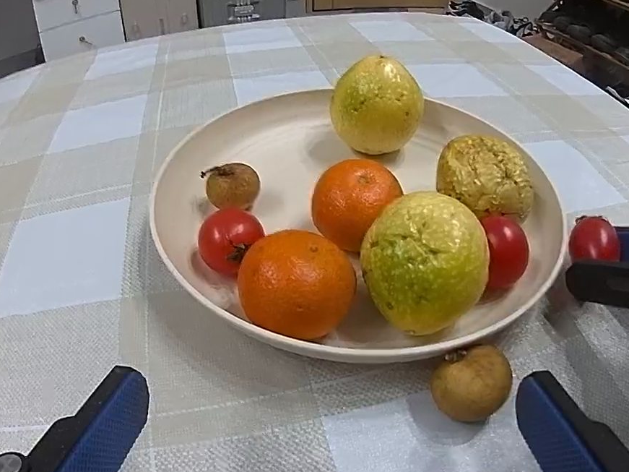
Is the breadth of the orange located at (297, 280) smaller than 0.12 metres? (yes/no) Yes
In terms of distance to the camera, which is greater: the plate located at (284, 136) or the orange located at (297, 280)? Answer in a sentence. Of the pair the plate located at (284, 136) and the orange located at (297, 280), the one farther out is the plate.
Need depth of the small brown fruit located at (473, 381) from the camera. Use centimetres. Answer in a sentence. The depth of the small brown fruit located at (473, 381) is 16.5 centimetres.
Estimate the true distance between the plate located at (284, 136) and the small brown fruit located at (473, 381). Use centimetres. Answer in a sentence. The estimated distance from the small brown fruit located at (473, 381) to the plate located at (284, 136) is 23.9 centimetres.
